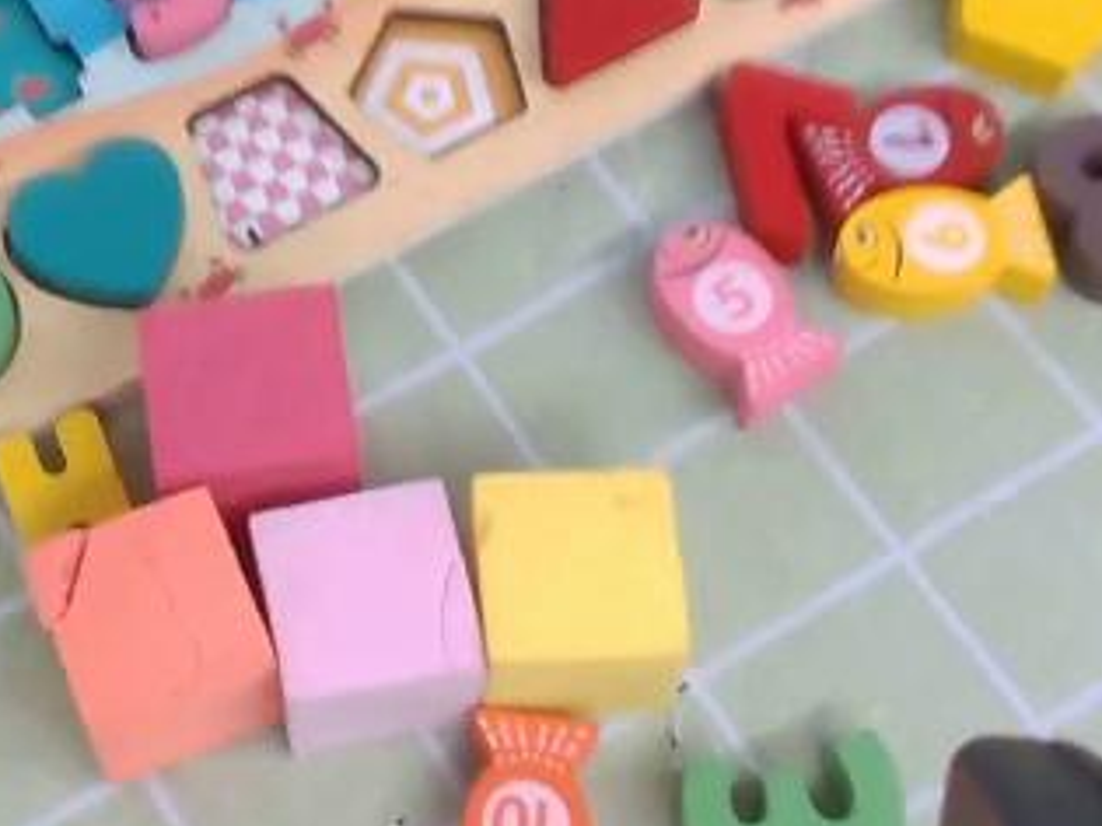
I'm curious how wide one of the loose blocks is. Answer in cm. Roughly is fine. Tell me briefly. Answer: About 4 centimetres.
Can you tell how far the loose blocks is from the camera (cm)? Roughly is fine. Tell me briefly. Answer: Around 38 centimetres.
